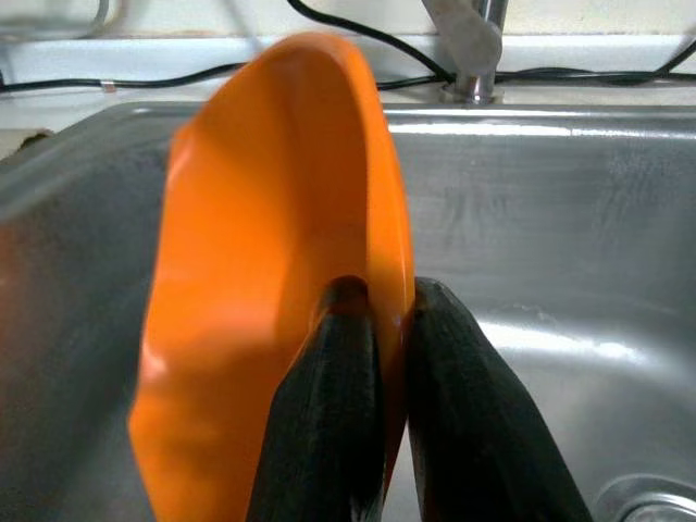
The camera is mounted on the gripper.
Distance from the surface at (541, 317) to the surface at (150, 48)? 40.3 cm
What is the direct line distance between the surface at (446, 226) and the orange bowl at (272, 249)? 16.9 cm
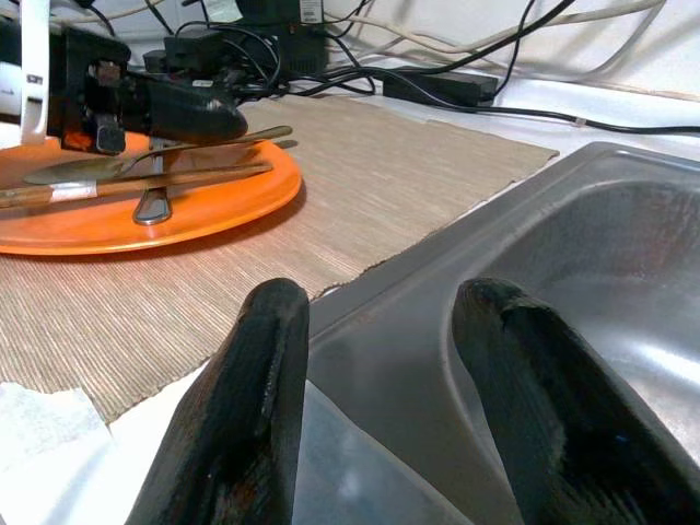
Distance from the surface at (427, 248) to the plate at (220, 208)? 12.8 cm
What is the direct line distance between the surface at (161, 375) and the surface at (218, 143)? 18.7 cm
